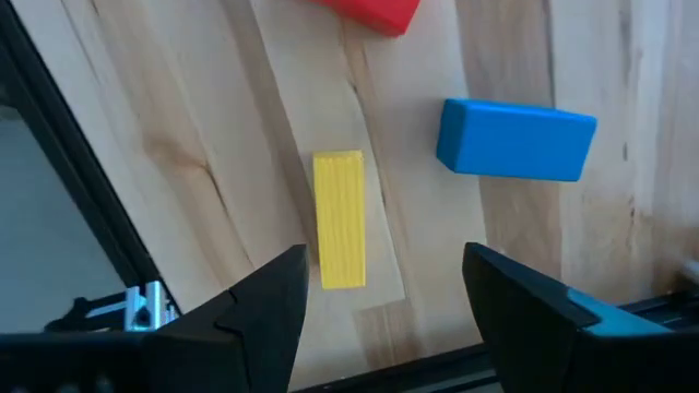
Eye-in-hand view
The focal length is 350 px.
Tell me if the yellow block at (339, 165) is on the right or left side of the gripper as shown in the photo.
Left.
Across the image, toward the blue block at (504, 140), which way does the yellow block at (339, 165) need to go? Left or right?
Right.
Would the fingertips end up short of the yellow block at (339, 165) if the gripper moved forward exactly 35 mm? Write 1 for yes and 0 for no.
1
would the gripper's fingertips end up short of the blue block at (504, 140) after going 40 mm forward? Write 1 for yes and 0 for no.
1
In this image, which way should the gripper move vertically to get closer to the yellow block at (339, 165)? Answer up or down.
Up.
